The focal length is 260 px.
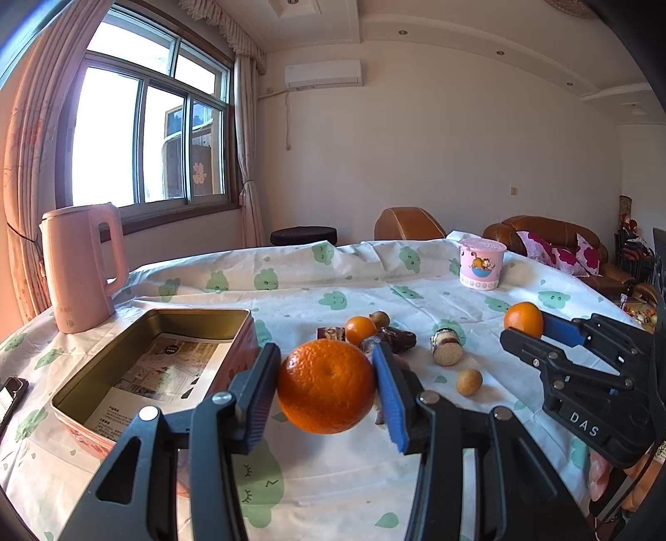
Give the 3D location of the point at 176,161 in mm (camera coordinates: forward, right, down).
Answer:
(1488, -1105, -915)

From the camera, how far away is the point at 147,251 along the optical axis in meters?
1.21

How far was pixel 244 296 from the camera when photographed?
1.342 feet

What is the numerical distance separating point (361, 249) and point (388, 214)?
127.8cm

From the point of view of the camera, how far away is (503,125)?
1.88 m

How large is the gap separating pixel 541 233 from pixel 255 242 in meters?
3.00

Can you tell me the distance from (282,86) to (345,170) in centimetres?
122.2

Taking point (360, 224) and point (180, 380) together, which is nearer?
point (180, 380)

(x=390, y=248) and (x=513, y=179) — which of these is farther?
(x=513, y=179)

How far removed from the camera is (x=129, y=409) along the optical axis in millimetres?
164

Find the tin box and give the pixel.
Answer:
(104, 366)

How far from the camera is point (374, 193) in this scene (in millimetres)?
2398

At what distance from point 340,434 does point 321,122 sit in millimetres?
2709

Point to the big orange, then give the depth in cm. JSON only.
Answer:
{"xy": [326, 385], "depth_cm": 9.7}

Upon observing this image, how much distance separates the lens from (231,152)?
2076 mm

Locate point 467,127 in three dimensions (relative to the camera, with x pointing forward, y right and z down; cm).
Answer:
(199.0, 148.7, -164.6)

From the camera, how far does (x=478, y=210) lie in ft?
7.48

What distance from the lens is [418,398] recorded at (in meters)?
0.08

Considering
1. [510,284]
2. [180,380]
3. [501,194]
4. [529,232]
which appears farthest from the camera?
[501,194]
